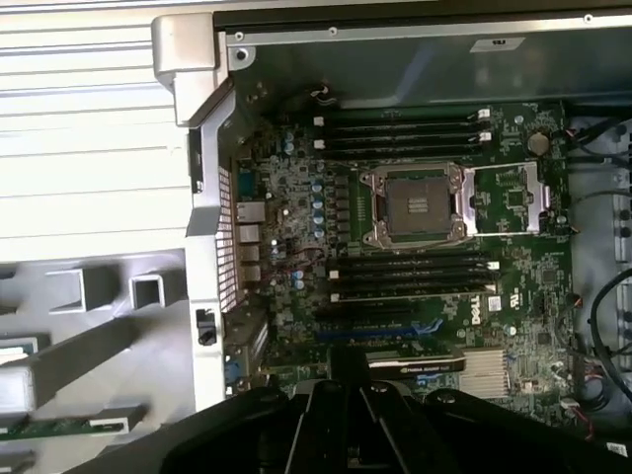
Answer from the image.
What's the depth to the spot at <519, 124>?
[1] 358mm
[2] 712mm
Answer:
[1]
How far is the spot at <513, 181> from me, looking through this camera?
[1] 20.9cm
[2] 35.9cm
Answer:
[2]
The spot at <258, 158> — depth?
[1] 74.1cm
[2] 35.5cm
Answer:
[2]
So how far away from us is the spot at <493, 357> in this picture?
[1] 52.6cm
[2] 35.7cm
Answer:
[2]
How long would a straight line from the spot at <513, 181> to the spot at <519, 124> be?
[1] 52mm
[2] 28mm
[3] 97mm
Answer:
[1]
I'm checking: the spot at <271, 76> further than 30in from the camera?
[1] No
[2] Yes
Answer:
[1]
